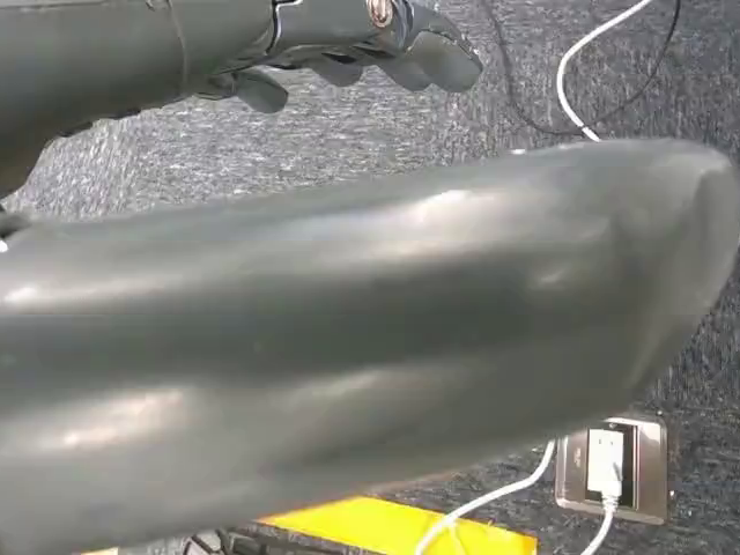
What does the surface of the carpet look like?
Speckled and streaky in shades of grey

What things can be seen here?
There is a robotic hand, a large smooth grey part, carpet, white and dark cables, a floor outlet with a white plug, and a yellow strip.

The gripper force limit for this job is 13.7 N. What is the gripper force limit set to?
The gripper force limit is 13.7 N.

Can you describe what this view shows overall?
A large, shiny grey robot part stretches across the middle of the view, with a dark robotic hand above it. Behind them is a grey carpeted floor with cables, a metal-framed floor outlet with a white plug in it, and a bright yellow strip near the bottom.

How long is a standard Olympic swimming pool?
A standard Olympic swimming pool is 50 metres long.

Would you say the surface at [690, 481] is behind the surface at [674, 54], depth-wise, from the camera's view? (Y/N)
N

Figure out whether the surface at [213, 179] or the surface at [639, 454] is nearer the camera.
the surface at [639, 454]

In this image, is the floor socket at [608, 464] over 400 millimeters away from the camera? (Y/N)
Y

